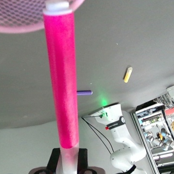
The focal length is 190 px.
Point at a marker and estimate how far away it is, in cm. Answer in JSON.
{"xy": [62, 74], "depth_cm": 9.4}
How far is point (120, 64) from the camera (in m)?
0.55
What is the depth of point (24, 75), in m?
0.43
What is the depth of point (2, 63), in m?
0.35
